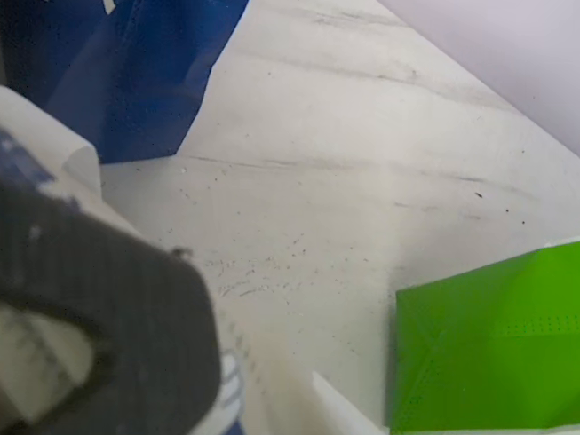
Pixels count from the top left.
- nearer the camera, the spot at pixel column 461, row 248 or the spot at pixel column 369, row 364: The spot at pixel column 369, row 364
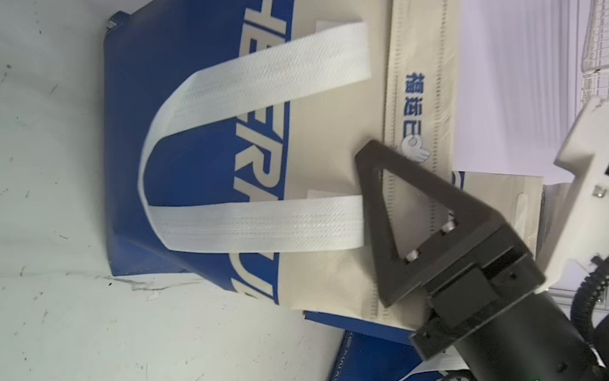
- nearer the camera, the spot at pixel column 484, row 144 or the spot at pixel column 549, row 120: The spot at pixel column 549, row 120
